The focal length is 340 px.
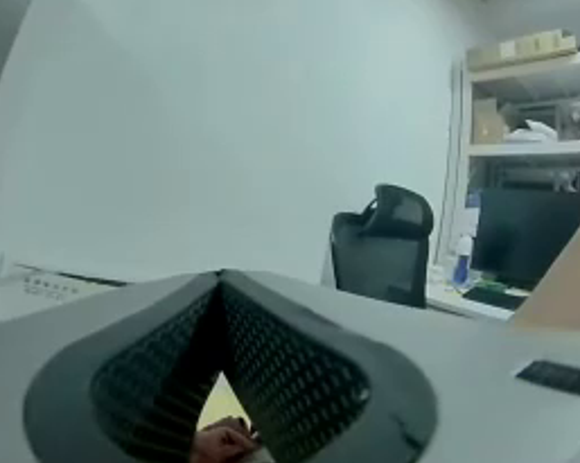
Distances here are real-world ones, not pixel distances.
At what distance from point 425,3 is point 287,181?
1519mm

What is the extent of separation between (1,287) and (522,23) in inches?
120.28

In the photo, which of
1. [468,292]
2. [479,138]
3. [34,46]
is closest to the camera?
[34,46]

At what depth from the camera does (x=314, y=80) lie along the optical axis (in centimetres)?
88.5

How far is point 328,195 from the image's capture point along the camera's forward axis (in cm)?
99.6

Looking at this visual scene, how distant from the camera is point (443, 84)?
5.787 feet

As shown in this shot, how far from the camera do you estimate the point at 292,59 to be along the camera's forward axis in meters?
0.82

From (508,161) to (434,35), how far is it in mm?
867

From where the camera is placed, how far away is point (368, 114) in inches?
53.84

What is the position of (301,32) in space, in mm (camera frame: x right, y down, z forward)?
(48, -531, 823)

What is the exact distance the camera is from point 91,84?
1.775ft

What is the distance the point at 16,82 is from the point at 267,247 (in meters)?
0.69

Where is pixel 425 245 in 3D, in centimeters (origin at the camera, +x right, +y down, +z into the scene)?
(50.6, 6.7, 132.5)

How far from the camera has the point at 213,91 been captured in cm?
70.5

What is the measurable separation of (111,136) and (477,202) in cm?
169.8

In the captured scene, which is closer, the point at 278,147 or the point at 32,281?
the point at 32,281

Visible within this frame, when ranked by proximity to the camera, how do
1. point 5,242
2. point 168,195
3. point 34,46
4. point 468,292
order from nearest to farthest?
point 34,46 < point 5,242 < point 168,195 < point 468,292

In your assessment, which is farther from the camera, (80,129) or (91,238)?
(91,238)

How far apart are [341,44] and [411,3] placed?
3.184 ft

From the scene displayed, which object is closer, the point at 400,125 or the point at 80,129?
the point at 80,129

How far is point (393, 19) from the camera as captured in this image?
4.608ft

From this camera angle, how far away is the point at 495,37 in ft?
6.95

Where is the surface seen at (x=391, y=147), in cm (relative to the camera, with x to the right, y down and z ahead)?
(46.1, -35.0, 150.1)
